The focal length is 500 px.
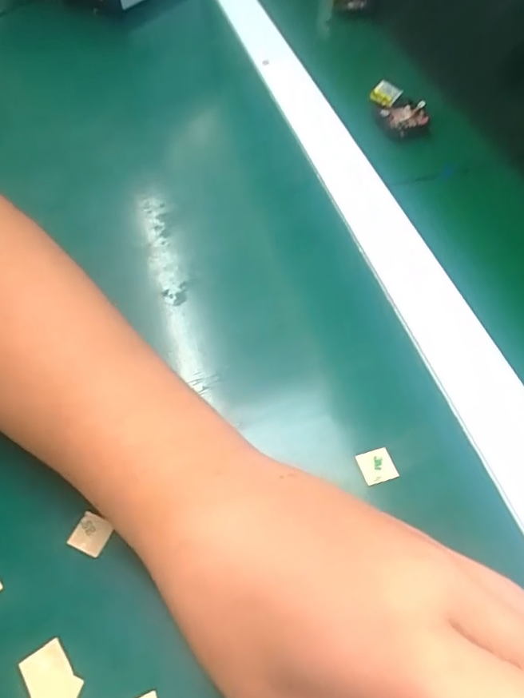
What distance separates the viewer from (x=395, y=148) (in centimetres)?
38.4

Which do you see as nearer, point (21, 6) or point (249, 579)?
point (249, 579)

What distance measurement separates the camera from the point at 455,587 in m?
0.144

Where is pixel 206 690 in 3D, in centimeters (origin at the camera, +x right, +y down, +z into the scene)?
(-2.0, 12.6, 18.6)

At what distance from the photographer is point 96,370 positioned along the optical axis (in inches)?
7.58

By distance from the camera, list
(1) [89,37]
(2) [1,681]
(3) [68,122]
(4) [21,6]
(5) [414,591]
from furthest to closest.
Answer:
(3) [68,122], (1) [89,37], (4) [21,6], (2) [1,681], (5) [414,591]

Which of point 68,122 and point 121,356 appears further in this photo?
point 68,122

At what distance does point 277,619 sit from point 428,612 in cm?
4.1

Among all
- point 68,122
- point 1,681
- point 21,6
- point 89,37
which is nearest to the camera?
point 1,681

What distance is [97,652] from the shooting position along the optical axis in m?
0.194

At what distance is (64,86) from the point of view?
0.508m

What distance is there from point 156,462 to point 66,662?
0.299ft

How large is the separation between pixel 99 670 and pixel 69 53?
1.648 feet

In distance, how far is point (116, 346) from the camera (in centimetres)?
20.7

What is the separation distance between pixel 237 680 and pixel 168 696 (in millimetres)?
53

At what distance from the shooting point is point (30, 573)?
8.23 inches

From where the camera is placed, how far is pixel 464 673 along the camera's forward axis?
0.405 feet

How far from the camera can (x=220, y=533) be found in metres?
0.156

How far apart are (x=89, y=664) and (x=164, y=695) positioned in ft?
0.101

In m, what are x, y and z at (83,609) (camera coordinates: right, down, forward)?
(-0.072, 0.104, 0.202)

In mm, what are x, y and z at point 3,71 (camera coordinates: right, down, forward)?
(-252, -271, 492)

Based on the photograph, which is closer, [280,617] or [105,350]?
[280,617]

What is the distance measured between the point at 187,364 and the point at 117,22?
0.397m
